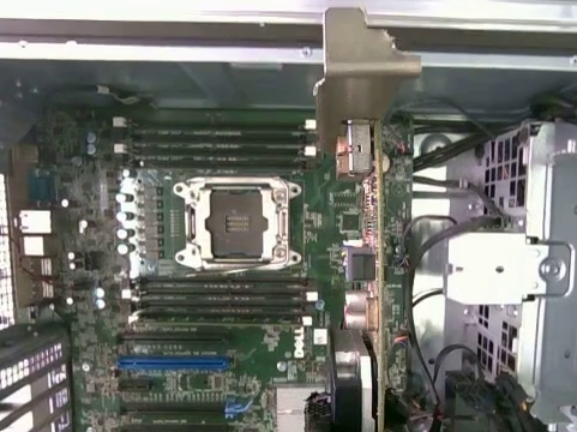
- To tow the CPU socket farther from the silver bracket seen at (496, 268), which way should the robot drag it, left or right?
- left
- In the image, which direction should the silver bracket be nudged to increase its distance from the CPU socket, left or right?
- right
